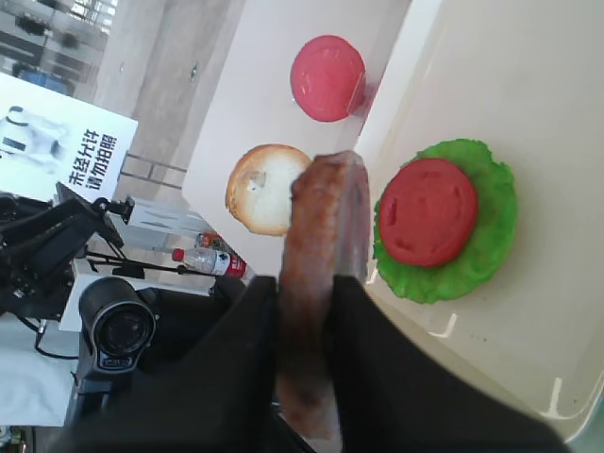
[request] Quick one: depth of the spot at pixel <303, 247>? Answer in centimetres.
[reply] 11.2 cm
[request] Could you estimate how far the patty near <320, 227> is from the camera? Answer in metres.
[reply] 0.112 m
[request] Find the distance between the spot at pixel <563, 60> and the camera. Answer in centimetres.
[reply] 30.3 cm
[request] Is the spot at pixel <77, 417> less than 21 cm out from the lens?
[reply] No
